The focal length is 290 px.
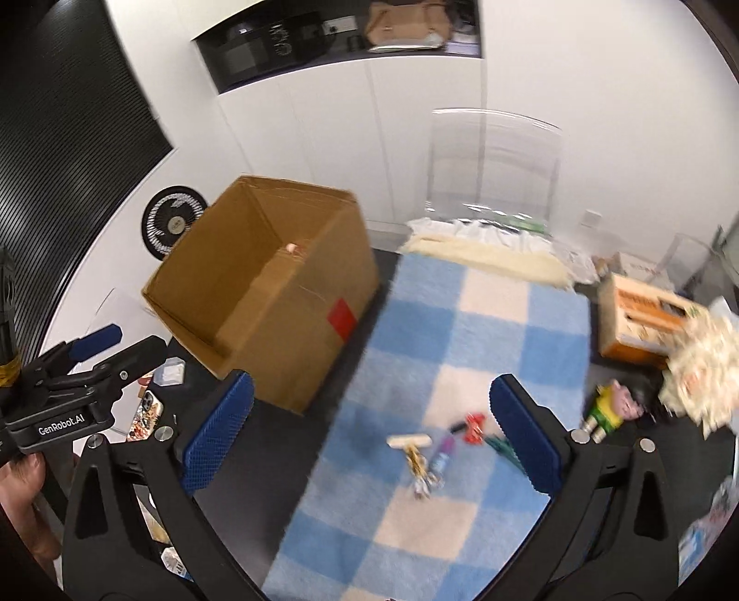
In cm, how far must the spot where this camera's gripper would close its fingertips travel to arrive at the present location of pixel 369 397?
31.8

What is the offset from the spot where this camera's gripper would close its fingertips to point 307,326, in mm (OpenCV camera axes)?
(-81, 7, 227)

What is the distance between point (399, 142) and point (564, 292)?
0.910 meters

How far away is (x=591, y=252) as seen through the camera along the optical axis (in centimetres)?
109.4

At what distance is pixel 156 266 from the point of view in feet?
3.470

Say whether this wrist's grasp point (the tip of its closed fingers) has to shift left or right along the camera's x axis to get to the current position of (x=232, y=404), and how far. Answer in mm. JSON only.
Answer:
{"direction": "left", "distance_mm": 52}

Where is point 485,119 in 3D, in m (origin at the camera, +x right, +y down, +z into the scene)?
(0.406, -0.608, 0.811)

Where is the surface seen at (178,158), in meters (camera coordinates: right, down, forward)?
(-0.908, -0.632, 1.013)

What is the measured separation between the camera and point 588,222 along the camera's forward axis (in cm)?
98.0

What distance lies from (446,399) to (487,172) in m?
0.967

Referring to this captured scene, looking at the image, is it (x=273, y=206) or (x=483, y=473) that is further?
(x=273, y=206)

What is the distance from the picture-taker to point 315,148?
1.222m

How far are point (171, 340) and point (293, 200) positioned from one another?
0.462 m

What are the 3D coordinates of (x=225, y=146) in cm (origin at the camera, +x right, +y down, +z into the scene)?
(-78.1, -78.4, 124.5)

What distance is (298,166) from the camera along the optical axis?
1.358 m

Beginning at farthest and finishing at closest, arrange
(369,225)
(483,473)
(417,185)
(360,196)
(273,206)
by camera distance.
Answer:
(369,225), (360,196), (417,185), (273,206), (483,473)

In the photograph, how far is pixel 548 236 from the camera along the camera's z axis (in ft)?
2.820

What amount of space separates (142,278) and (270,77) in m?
1.063

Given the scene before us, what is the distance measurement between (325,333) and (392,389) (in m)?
0.136

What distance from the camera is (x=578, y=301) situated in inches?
16.85

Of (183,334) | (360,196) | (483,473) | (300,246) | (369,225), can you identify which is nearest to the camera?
(483,473)

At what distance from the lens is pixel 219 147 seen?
121.4 centimetres

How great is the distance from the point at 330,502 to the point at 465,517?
0.660 ft

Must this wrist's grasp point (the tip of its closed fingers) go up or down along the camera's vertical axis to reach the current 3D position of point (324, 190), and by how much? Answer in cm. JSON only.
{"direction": "up", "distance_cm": 18.3}

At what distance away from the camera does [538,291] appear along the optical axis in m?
0.460

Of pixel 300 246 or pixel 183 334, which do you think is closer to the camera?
pixel 183 334
